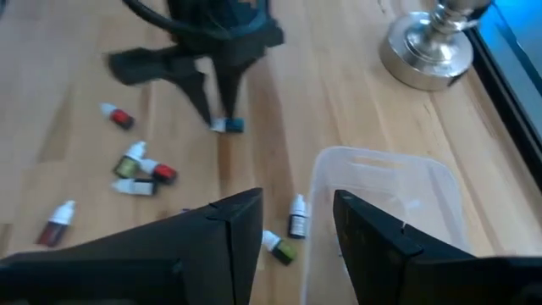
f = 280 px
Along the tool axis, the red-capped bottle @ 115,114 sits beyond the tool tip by 9 inches.
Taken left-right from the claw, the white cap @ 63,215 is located 9 inches to the left.
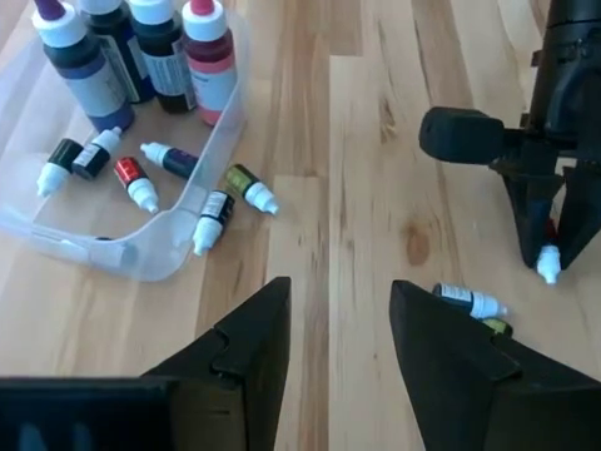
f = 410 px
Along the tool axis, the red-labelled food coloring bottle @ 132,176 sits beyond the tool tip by 8 inches.
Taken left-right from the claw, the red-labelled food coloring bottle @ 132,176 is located 6 inches to the left.
